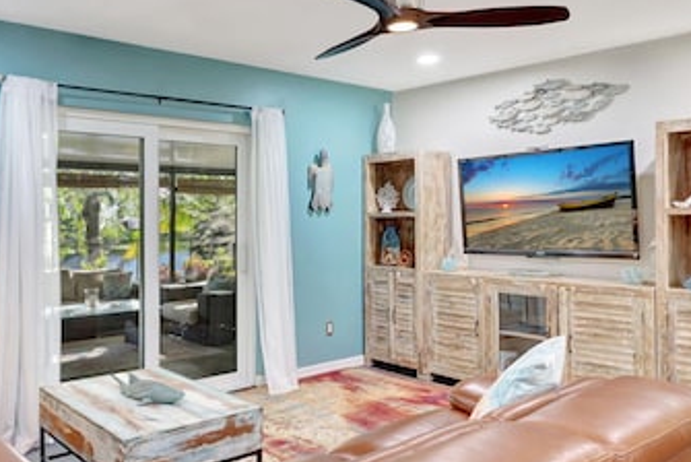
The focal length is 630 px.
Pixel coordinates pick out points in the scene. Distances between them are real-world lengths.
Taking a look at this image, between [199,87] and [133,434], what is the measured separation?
9.08ft

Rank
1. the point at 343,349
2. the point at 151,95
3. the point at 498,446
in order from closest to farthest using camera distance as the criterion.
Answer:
1. the point at 498,446
2. the point at 151,95
3. the point at 343,349

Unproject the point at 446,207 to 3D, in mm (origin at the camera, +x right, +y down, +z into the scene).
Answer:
(812, -204, 5474)

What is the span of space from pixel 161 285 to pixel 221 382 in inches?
35.9

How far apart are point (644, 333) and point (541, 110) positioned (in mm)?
1787

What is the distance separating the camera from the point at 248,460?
3398 millimetres

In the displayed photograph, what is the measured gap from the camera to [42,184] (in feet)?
11.7

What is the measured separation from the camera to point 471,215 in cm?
529

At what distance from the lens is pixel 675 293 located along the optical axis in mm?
3986

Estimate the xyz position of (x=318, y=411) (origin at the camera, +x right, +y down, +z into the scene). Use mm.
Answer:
(-205, 1225, 4330)

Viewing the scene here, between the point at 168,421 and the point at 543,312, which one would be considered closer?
the point at 168,421

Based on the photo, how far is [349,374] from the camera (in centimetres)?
533

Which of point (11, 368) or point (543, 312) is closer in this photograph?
point (11, 368)

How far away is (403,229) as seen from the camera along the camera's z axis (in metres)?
5.59

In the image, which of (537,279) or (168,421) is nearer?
(168,421)

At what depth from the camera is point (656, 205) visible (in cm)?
408

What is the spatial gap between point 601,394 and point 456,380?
322 centimetres

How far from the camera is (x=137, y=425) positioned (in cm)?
245

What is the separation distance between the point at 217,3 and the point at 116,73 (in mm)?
1069

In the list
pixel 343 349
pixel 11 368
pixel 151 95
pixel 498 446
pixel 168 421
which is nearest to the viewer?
pixel 498 446

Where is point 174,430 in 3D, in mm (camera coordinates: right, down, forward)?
(-681, 784, 2426)

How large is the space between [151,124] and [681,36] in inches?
137

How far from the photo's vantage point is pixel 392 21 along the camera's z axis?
2.62 metres
